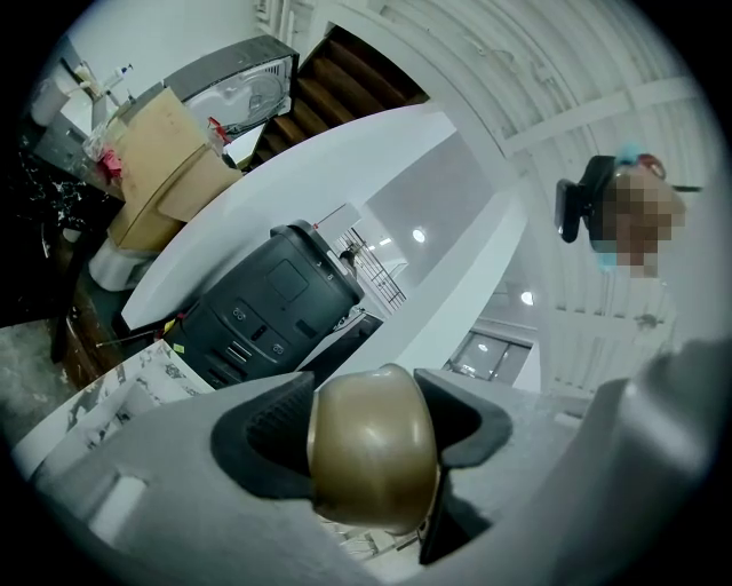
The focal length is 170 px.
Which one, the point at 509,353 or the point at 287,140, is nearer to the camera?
the point at 287,140

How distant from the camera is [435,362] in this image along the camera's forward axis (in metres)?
0.592

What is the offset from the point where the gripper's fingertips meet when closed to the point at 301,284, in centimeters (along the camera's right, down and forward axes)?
(-28.5, -7.8, 61.3)

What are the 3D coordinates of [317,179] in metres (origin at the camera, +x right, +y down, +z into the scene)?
(-0.263, -0.613, 0.840)

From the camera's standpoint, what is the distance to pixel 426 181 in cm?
416.0

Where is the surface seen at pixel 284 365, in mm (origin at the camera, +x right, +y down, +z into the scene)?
(-389, 365, 747)

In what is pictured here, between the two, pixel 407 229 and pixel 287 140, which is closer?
pixel 287 140

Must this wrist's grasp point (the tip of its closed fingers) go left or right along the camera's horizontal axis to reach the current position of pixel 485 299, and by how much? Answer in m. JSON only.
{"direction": "right", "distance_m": 0.534}

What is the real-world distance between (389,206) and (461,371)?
251.98 inches

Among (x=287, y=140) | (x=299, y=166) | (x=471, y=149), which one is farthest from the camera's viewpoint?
(x=287, y=140)

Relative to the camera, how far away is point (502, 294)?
5009mm

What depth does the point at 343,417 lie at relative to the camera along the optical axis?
8.3cm

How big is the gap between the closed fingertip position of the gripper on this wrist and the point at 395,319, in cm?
64.9

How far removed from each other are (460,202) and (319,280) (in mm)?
4857

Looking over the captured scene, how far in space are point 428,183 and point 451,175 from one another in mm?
676

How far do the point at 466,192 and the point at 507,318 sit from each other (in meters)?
4.702

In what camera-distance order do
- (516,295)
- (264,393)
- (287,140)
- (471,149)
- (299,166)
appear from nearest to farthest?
(264,393)
(299,166)
(471,149)
(287,140)
(516,295)

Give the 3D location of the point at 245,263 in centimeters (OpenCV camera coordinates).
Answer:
(-52.4, -11.5, 66.3)

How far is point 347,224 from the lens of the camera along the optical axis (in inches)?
79.75

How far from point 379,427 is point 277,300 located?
720mm

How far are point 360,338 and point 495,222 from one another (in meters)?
1.034

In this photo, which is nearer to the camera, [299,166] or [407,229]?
[299,166]

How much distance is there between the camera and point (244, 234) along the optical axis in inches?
29.20

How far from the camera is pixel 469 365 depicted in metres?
5.458

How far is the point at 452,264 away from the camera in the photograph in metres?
0.767

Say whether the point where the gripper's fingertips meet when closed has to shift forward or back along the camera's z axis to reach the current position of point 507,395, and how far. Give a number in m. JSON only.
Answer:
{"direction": "back", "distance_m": 0.052}

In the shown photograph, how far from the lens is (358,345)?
3.373 ft
